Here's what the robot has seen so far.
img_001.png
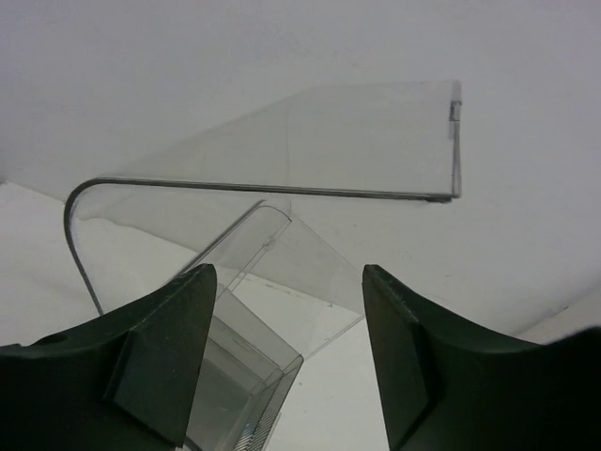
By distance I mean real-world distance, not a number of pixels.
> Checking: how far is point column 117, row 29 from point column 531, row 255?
796 millimeters
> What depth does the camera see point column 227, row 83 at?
484 millimeters
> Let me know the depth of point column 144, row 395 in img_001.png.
85 millimeters
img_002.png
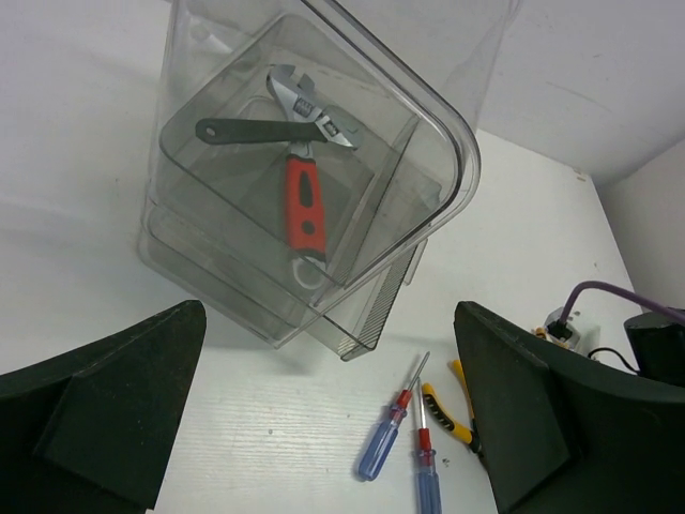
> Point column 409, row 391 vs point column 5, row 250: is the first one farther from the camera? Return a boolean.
true
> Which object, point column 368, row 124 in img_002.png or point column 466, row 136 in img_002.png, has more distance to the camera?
point column 368, row 124 in img_002.png
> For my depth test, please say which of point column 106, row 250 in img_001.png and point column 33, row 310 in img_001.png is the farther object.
point column 106, row 250 in img_001.png
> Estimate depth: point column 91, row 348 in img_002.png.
98 millimeters
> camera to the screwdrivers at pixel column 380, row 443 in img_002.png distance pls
423 millimeters
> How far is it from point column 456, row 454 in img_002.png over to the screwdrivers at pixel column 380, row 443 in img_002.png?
109 millimeters
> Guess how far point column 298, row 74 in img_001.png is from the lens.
479 millimeters
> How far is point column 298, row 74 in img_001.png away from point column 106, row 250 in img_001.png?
422 millimeters
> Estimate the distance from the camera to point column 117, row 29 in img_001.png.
435 millimeters
